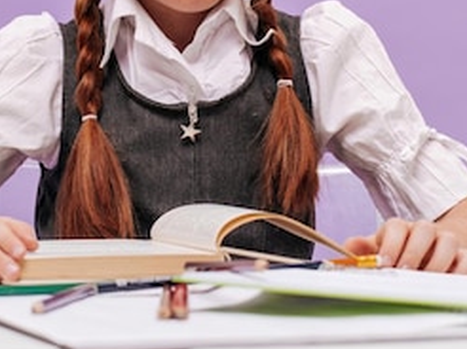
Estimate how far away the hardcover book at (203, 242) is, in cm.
89.4
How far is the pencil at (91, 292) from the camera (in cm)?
77.0
